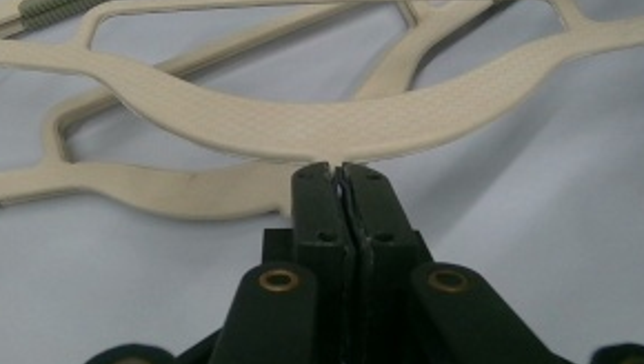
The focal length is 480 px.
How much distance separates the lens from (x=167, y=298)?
164 millimetres

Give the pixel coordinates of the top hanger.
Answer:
(305,118)

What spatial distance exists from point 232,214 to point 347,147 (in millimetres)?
79

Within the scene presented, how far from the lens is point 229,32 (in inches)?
7.70

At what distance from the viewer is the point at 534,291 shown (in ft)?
0.537

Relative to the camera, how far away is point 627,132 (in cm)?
18.0

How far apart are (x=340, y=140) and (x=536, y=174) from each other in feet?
0.346

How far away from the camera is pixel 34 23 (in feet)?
0.640

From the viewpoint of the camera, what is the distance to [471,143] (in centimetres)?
18.0

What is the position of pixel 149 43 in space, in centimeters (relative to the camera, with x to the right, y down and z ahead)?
(-7.2, -5.8, 19.4)

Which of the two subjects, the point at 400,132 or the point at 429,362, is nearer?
the point at 429,362

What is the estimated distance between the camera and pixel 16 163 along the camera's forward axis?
17.9 centimetres

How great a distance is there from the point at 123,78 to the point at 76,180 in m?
0.075

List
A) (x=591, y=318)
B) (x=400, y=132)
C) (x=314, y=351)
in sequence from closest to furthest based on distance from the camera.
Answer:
(x=314, y=351) → (x=400, y=132) → (x=591, y=318)

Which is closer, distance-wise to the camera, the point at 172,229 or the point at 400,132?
the point at 400,132

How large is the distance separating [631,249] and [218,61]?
0.163 m

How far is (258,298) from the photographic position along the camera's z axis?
7.0cm

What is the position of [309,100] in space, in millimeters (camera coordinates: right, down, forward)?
(-5, -31, 186)
